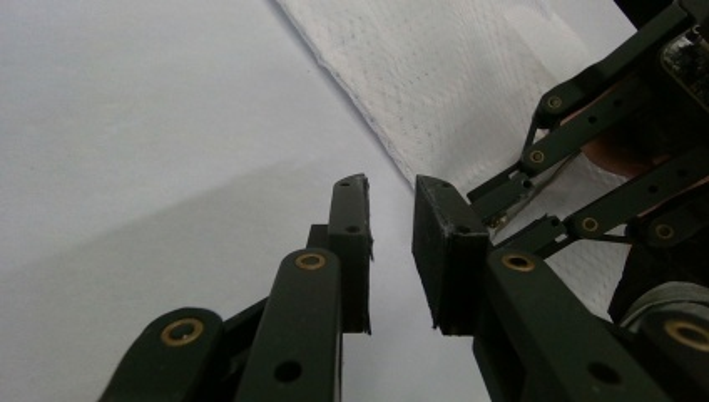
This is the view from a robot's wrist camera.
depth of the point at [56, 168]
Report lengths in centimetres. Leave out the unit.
10.4
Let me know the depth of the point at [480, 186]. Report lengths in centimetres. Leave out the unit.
15.3
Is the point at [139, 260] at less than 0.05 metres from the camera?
no
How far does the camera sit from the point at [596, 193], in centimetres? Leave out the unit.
22.6
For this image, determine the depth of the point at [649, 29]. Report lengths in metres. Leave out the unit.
0.128
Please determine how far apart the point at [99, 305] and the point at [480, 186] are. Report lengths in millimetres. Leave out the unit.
139
